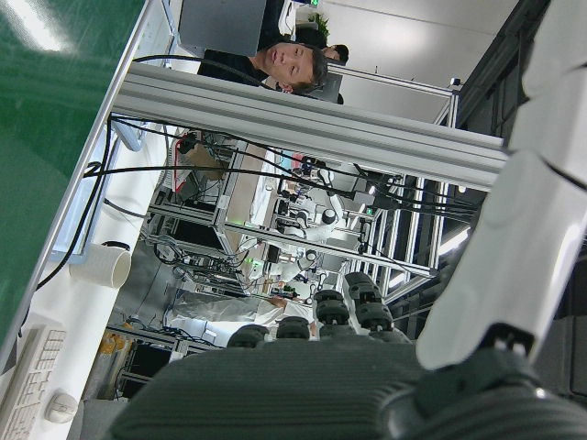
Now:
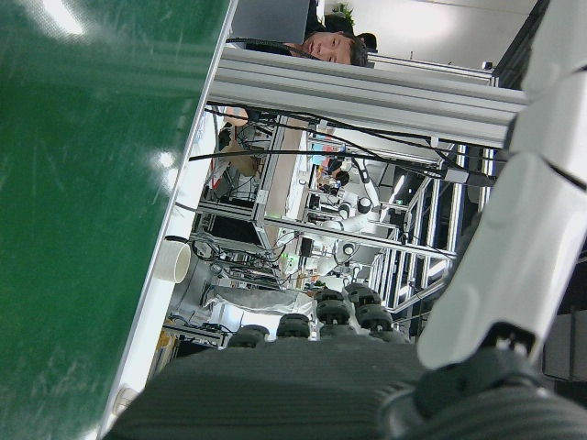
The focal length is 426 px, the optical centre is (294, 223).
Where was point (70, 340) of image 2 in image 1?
out of view
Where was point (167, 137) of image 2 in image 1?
[48, 160]
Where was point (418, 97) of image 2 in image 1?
[329, 123]
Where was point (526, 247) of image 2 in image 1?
moved
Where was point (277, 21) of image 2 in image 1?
[232, 33]
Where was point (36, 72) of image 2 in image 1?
out of view
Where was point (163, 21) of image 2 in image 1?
[36, 55]
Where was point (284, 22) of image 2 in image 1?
[239, 34]
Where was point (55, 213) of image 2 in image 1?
out of view
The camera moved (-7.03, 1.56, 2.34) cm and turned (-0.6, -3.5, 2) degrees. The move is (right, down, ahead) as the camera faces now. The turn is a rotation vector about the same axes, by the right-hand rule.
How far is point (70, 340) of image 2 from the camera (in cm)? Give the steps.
Match in image 1: out of view, so can't triangulate
Estimated depth ≈ 21.4 cm
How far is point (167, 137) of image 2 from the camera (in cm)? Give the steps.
Match in image 1: (48, 160)
Lens distortion: small
With the camera's turn undone = (48, 160) rotated by (0.6, 3.5, -2) degrees = (79, 165)
Shift in x = 79 − 167 = -88 px
Pixels from centre = 79 − 294 = -215 px
Depth = (focal length × move right − pixels from centre × move ahead) / shift = (426 × (-7.03) − (-215) × 2.34) / (-88) = (-2994.78 − (-503.1)) / (-88) = -2491.68 / (-88) = 28.3 cm
